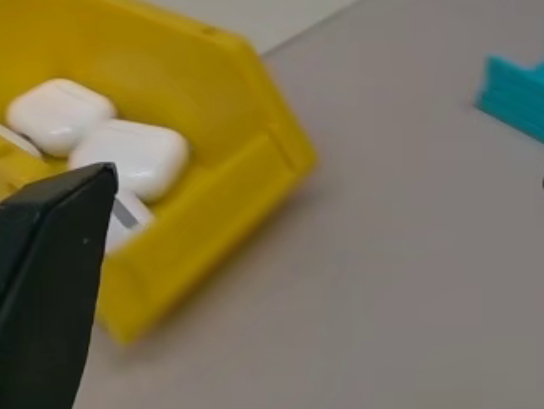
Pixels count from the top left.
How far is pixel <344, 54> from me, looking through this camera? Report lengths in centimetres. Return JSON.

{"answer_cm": 38.5}

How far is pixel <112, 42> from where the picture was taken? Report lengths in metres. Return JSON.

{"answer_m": 0.288}

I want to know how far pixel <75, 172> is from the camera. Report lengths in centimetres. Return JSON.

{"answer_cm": 9.8}

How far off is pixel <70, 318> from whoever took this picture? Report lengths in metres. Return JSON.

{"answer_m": 0.081}

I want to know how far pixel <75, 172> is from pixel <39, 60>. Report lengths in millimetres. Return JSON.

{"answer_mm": 239}

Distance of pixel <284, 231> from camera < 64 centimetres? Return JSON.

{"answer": true}

